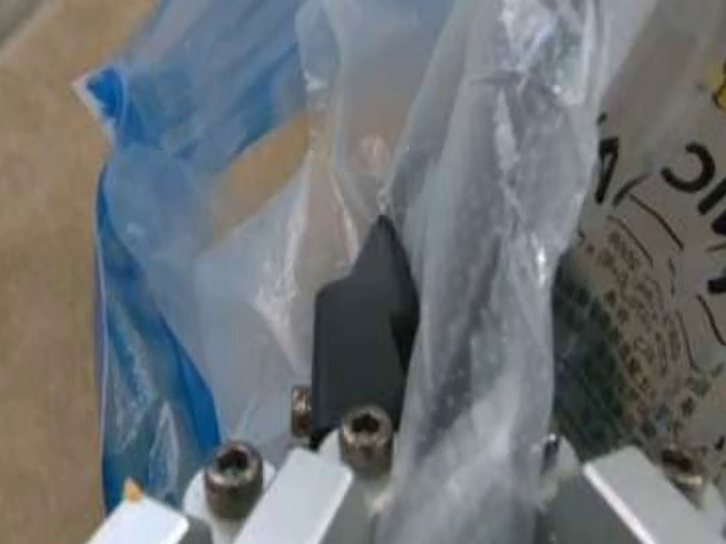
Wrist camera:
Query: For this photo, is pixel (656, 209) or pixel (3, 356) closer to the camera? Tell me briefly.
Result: That would be pixel (656, 209).
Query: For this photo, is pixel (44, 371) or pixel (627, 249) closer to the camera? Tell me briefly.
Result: That would be pixel (627, 249).
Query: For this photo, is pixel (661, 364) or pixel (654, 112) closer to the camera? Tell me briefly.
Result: That would be pixel (654, 112).
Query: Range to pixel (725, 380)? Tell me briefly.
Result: Pixel (725, 380) sits about 23.5 centimetres away.
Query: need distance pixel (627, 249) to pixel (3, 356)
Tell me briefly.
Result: Somewhere around 43.9 centimetres.
